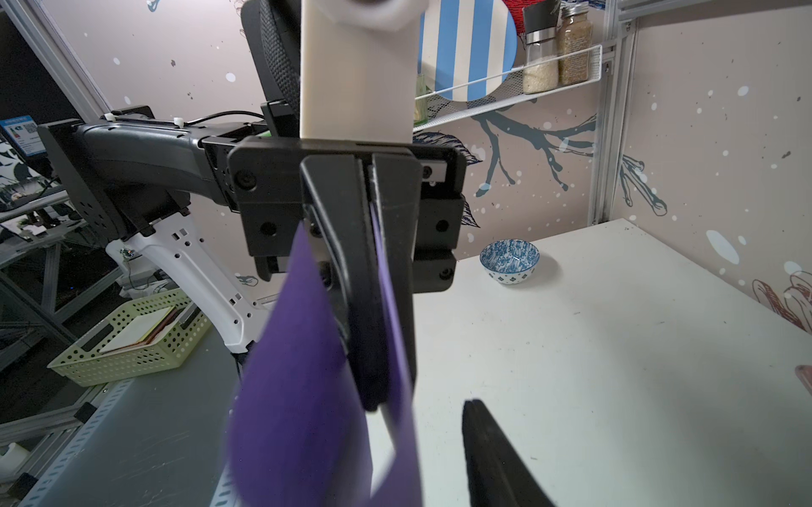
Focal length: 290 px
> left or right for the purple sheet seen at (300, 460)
left
